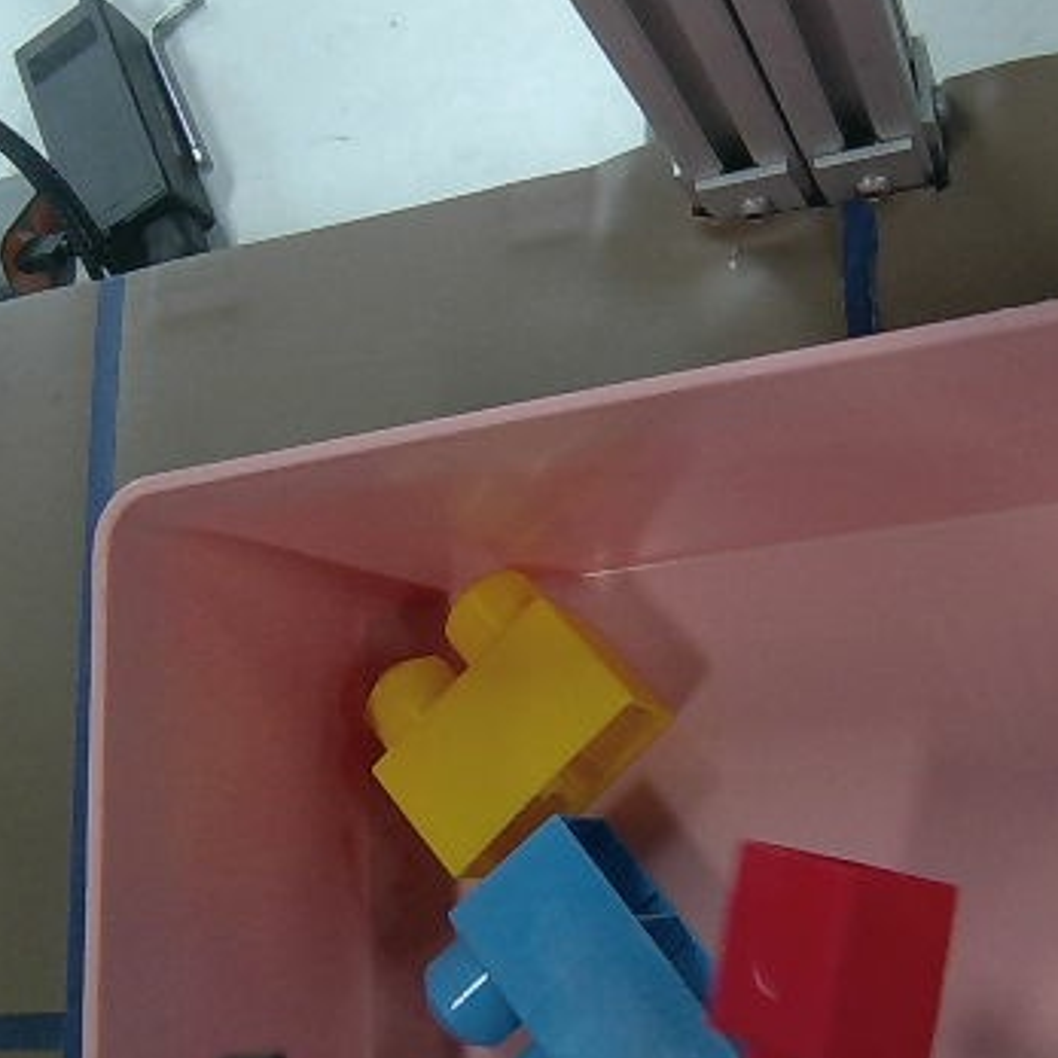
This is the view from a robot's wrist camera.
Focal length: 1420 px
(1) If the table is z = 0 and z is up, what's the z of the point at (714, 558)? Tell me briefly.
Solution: Its height is 0.0 centimetres.
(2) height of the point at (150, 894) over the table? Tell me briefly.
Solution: Its height is 8.9 centimetres.
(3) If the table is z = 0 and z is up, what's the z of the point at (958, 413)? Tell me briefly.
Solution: It's 6.9 centimetres up.
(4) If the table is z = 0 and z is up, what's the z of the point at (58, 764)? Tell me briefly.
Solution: Its height is 0.0 centimetres.
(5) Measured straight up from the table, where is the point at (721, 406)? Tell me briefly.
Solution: Its height is 9.3 centimetres.
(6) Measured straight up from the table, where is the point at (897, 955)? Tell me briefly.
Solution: It's 9.0 centimetres up.
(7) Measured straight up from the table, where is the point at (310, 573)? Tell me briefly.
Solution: Its height is 4.1 centimetres.
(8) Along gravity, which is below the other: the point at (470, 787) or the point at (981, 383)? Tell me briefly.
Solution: It's the point at (470, 787).
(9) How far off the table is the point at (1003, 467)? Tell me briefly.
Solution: It's 3.4 centimetres up.
